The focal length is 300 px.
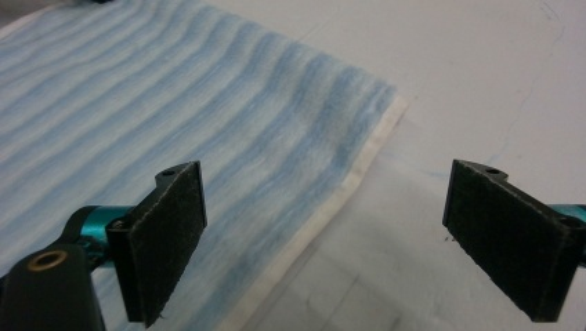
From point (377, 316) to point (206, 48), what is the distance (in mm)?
183

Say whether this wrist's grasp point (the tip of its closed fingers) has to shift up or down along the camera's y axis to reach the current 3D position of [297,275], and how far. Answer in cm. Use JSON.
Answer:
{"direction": "down", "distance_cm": 3.6}

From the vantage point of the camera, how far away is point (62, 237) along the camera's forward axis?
6.9 cm

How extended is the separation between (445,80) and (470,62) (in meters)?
0.02

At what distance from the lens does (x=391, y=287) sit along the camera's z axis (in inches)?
4.62

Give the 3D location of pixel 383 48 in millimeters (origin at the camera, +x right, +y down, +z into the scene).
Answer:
(59, -75, 191)

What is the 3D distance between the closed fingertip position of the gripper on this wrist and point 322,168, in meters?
0.04

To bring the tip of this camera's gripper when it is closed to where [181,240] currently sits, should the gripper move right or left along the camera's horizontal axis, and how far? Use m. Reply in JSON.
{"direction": "left", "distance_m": 0.041}

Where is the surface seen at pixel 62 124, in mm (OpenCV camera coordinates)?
(-130, -24, 169)

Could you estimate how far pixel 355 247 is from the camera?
0.13 meters

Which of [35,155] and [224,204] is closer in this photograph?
[224,204]

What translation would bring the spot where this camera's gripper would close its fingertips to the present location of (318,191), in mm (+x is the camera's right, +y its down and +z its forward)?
(3, 3, 28)

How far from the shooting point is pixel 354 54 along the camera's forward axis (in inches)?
7.44

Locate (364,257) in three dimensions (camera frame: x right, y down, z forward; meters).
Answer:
(0.030, 0.038, 0.124)

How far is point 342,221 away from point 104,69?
18.0cm

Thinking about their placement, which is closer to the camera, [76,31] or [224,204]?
[224,204]

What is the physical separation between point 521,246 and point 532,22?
0.667ft

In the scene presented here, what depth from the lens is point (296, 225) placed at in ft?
0.43

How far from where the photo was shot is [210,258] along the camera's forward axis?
4.95 inches

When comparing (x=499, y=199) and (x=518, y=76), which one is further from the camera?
(x=518, y=76)

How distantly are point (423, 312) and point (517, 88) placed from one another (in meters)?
0.14

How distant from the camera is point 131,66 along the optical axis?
0.639 feet

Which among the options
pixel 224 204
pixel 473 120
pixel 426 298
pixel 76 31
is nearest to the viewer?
pixel 426 298

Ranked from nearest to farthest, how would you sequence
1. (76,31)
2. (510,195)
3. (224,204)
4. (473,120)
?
(510,195) → (224,204) → (473,120) → (76,31)

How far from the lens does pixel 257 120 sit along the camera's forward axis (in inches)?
6.47

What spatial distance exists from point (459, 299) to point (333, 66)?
13.7cm

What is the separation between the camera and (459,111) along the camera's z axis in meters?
0.16
